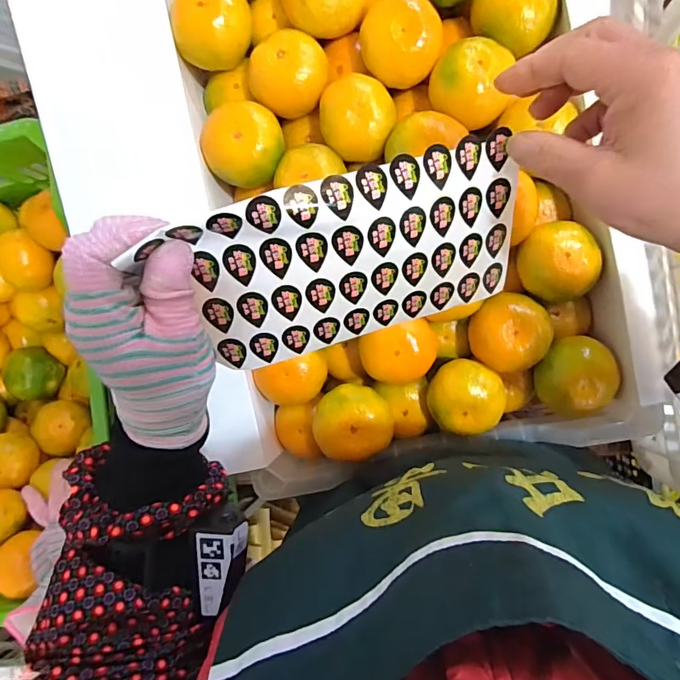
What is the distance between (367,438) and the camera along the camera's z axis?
0.387 meters

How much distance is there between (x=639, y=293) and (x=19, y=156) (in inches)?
22.90

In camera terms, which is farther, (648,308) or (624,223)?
(648,308)

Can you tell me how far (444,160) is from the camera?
25.2 cm

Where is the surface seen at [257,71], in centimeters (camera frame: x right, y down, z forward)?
(-6.9, -22.6, 39.3)

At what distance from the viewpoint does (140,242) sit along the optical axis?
22.3 cm

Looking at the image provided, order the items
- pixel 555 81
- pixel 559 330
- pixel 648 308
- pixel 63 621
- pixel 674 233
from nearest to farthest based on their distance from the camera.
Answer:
pixel 674 233 → pixel 555 81 → pixel 63 621 → pixel 648 308 → pixel 559 330

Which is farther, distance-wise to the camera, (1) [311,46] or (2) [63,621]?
(1) [311,46]

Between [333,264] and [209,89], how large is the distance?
28.0 cm

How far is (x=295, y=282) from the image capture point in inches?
10.35

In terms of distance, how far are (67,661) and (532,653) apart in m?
0.270

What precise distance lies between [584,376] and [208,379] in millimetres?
299

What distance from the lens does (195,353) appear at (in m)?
0.249

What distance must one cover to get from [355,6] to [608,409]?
1.305 ft

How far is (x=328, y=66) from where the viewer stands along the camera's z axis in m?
0.410

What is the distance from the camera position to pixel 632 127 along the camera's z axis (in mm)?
201

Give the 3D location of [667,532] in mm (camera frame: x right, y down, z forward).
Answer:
(156, 92, 206)

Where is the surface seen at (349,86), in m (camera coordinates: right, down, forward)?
(0.008, -0.208, 0.381)

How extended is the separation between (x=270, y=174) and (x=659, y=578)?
0.383m

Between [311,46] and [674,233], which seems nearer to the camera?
[674,233]

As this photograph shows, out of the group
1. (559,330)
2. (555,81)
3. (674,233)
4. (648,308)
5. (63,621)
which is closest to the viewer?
(674,233)

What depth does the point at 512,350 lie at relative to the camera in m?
0.371

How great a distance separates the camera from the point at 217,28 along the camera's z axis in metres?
0.389
